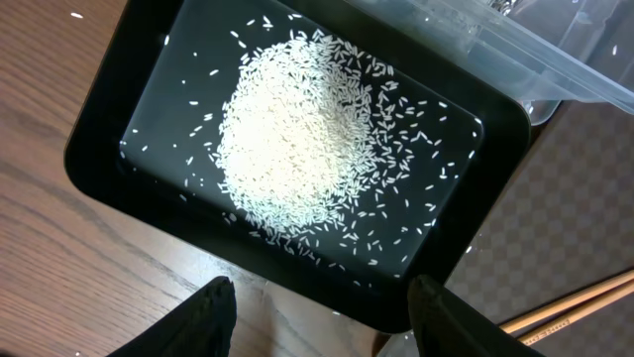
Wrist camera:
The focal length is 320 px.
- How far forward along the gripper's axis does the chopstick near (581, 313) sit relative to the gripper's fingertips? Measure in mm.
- 135mm in the pointing direction.
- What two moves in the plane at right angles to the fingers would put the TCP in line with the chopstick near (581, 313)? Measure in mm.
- That's 238mm to the right and 164mm down.
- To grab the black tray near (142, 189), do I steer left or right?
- Left for the black tray.
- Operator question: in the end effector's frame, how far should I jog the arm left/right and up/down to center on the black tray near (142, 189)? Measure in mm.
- Shift 136mm to the left and 44mm down.
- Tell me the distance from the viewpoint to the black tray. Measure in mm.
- Somewhere near 247mm.
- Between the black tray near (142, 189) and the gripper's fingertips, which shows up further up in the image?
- In the image, the black tray near (142, 189) appears further up.
